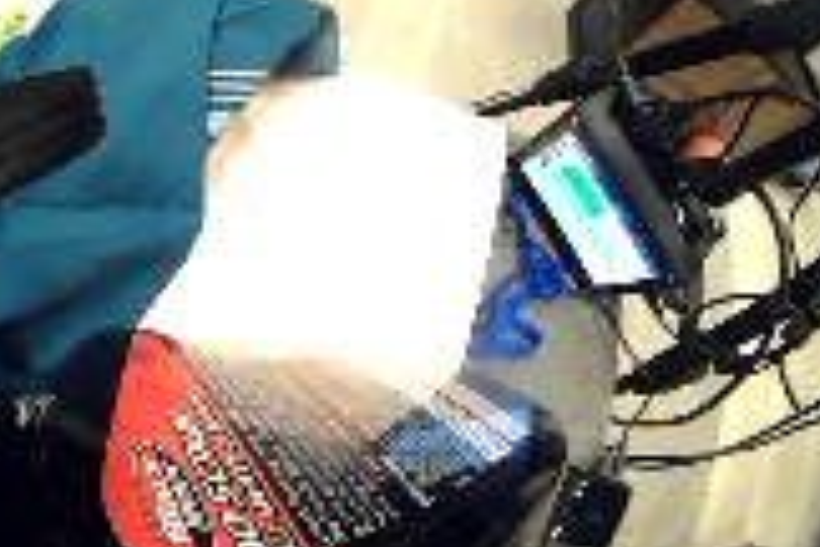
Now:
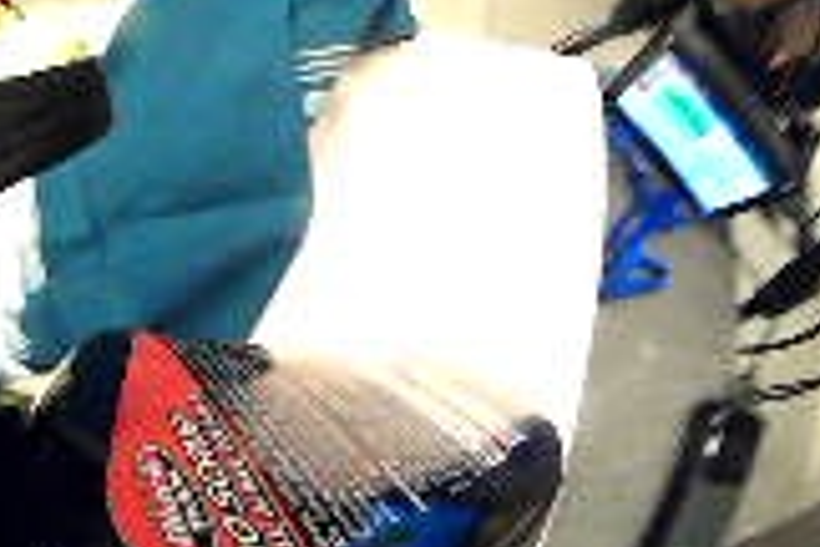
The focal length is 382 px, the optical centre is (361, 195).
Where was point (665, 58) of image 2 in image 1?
[570, 137]
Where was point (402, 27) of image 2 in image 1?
[325, 62]
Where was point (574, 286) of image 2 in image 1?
[450, 339]
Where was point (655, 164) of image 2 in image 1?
[547, 233]
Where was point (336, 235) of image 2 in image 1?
[224, 256]
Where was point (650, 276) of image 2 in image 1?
[523, 340]
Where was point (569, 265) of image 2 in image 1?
[441, 320]
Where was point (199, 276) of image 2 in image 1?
[81, 274]
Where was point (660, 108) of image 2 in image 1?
[558, 183]
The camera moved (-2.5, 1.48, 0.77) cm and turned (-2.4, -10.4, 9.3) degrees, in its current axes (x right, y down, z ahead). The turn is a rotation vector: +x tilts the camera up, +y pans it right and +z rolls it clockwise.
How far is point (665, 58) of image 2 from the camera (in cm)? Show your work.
Match in image 1: (570, 137)
Lens distortion: too large to triangulate
Depth ≈ 18.6 cm
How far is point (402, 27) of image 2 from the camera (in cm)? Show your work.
Match in image 1: (325, 62)
Lens distortion: too large to triangulate
Depth ≈ 26.4 cm
